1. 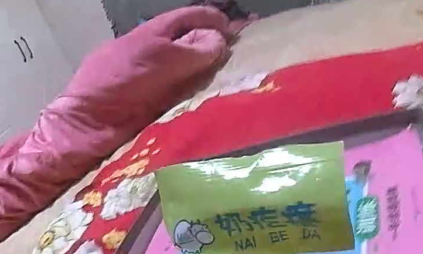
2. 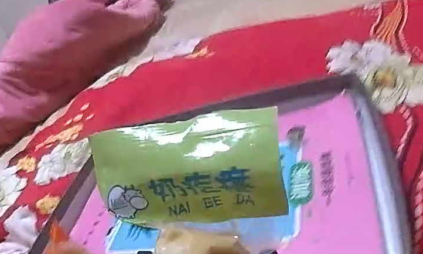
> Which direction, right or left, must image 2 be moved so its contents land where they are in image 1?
right
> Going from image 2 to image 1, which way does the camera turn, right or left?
left
